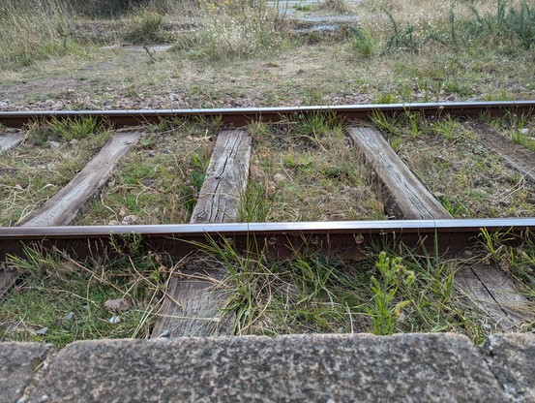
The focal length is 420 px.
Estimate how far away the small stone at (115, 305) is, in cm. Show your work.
Edge pixels: (104, 307), (130, 304)
Real size: about 12.4 cm
Size in the image = sqrt((130 - 104)^2 + (307 - 304)^2) = 26 px
Depth = focal length * real size / size in the image = 420 * 12.4 / 26 = 200.3 cm
